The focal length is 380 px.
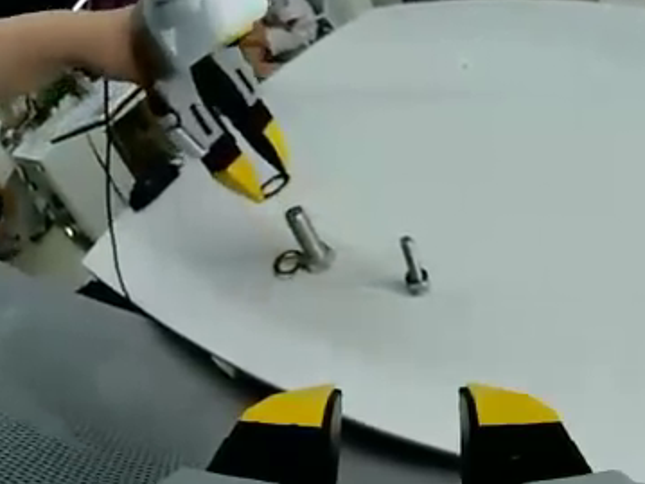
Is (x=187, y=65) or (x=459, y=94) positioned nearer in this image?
(x=187, y=65)

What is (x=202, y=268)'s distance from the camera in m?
0.441

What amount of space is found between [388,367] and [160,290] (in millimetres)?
303

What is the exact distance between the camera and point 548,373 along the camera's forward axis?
8.71 inches

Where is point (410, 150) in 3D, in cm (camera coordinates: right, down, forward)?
(10.9, -11.5, 45.9)

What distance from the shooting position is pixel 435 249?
33.8 cm

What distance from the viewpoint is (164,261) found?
1.577ft

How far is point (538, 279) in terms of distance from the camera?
0.275m

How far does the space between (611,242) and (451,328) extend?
0.167 meters

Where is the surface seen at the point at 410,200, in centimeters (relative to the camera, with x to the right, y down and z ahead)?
(9.3, -4.4, 39.5)

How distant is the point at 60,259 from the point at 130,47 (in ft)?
10.137

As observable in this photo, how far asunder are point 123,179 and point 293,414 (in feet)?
7.744

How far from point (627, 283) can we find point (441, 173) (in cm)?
23.7

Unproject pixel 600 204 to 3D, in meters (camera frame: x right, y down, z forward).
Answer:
(0.268, -0.034, 0.296)

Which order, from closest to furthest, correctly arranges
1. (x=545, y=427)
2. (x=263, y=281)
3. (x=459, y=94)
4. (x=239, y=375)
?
(x=545, y=427) < (x=239, y=375) < (x=263, y=281) < (x=459, y=94)

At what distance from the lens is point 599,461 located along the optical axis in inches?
6.45

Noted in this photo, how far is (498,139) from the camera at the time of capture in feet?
1.370

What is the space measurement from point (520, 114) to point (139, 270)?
56.6cm

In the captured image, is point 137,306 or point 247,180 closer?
point 247,180

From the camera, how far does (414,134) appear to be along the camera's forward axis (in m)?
0.484

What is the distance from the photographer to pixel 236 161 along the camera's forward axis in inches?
11.17

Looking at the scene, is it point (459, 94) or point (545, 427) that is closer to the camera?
point (545, 427)

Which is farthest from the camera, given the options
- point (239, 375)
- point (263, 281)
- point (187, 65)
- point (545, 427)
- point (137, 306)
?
point (137, 306)
